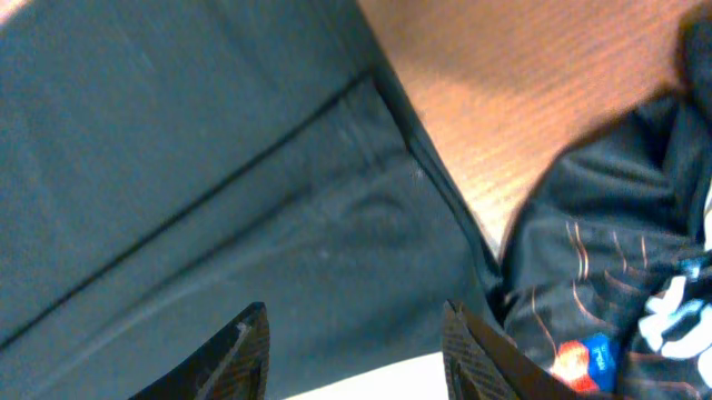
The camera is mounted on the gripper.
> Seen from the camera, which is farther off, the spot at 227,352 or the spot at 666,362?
spot at 666,362
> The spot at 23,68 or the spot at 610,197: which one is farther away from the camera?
spot at 23,68
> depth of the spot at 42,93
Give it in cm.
23
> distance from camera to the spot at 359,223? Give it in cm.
21
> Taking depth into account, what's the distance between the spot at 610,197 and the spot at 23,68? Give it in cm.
34
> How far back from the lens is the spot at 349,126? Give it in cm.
20
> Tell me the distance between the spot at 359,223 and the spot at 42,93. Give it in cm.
22
